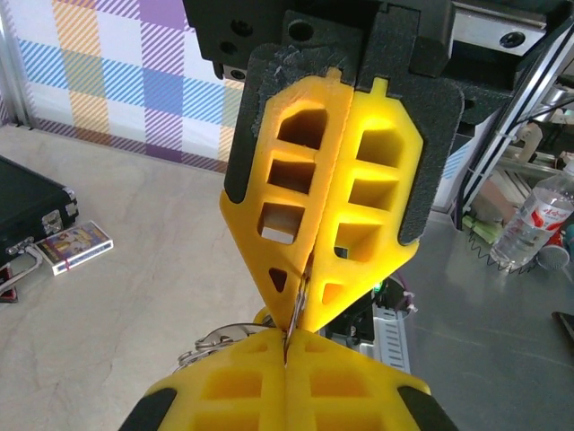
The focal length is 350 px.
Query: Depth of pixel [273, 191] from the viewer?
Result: About 3.3 in.
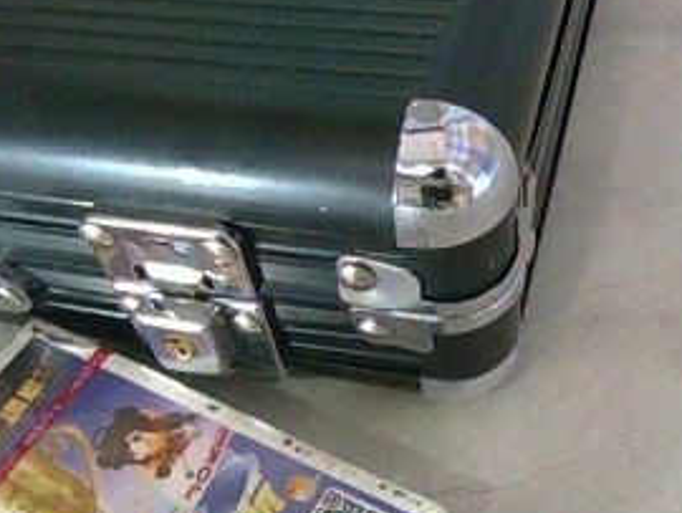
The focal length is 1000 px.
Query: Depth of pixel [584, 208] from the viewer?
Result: About 8.4 in.
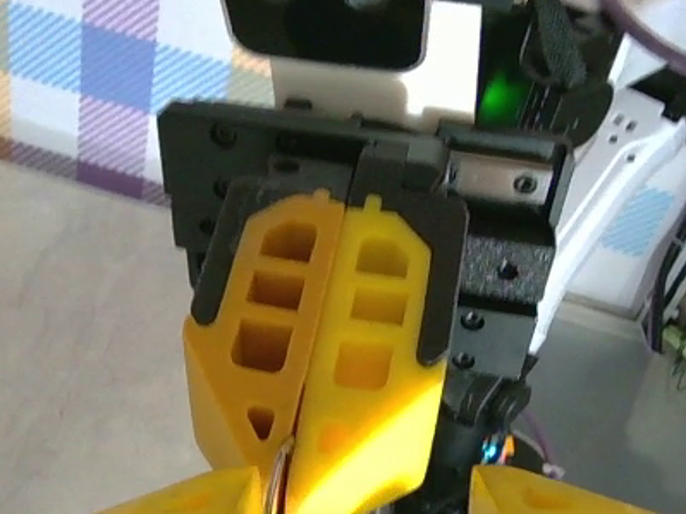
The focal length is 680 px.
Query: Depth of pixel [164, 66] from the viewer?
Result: About 30.7 in.
